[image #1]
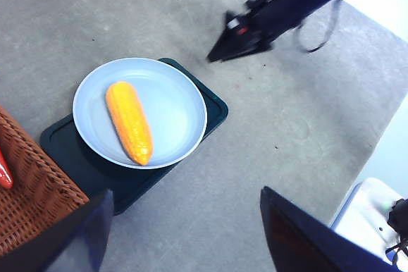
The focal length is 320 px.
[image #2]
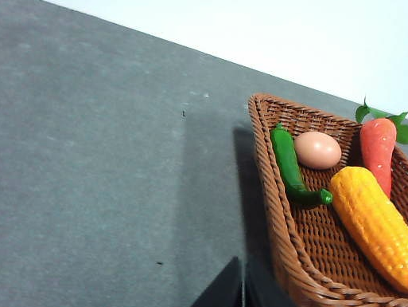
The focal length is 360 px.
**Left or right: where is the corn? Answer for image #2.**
Right

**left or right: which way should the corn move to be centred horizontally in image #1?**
Right

